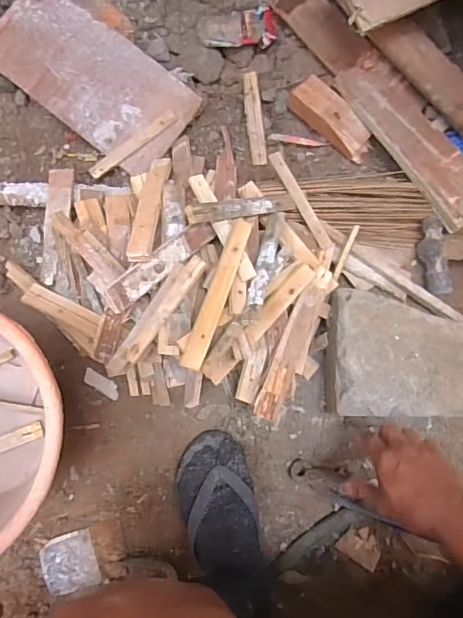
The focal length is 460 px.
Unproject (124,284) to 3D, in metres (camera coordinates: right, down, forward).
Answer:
(-0.117, -0.027, 0.503)

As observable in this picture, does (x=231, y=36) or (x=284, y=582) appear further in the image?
(x=231, y=36)

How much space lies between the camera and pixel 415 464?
19.07 inches

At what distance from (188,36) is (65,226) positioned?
0.44 meters

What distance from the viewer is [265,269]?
596 millimetres

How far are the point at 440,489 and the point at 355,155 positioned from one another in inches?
20.74

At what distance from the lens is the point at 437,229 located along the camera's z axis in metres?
0.69

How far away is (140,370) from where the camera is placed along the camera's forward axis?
2.122 ft

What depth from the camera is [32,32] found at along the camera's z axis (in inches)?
27.69

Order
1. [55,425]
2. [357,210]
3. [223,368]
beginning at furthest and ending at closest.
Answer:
[357,210]
[223,368]
[55,425]

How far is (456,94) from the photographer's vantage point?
2.352ft

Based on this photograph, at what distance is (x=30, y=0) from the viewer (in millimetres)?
710

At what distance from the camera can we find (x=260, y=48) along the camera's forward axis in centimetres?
78.9

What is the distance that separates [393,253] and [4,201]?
59.4 cm

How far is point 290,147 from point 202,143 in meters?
0.15

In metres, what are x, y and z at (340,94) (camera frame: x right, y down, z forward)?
(0.177, -0.348, 0.755)

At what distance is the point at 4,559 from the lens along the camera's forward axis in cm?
63.9

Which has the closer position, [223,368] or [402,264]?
[223,368]

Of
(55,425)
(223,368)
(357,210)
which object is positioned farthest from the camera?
(357,210)

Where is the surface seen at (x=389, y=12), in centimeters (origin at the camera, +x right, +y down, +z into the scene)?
(22.0, -41.2, 64.5)

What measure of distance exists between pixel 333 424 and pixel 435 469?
21.3 centimetres

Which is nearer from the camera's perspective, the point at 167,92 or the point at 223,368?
the point at 223,368

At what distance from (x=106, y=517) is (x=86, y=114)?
0.60 meters
